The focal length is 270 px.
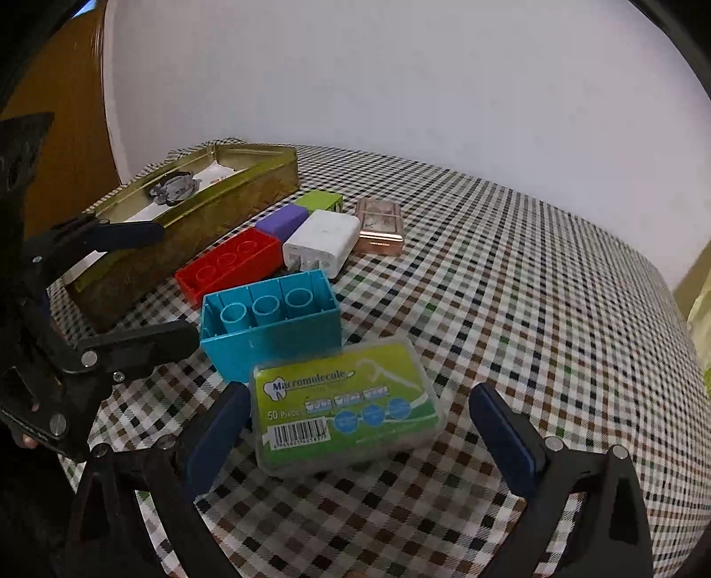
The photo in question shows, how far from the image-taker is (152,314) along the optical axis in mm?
165

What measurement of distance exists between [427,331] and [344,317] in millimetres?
53

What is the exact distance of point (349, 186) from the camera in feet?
1.02

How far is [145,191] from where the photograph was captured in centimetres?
27.2

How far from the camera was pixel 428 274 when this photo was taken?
0.668ft

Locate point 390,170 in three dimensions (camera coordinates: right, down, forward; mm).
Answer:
(45, -184, 361)

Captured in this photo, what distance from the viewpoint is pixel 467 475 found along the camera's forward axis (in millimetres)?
105

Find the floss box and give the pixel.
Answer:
(344, 407)

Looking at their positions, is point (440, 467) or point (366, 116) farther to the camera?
point (366, 116)

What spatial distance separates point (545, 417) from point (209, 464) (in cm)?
16.9

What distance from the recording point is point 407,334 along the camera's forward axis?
0.17m

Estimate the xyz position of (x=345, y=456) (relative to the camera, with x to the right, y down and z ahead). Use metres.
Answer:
(-0.006, 0.067, 0.104)

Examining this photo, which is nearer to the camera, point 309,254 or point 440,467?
point 440,467

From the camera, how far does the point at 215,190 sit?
0.22 metres

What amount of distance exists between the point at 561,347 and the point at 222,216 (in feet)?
1.03

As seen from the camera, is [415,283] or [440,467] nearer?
[440,467]

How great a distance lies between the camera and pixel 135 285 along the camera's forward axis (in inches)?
6.80

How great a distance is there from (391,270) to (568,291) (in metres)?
0.17

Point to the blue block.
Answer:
[271, 323]
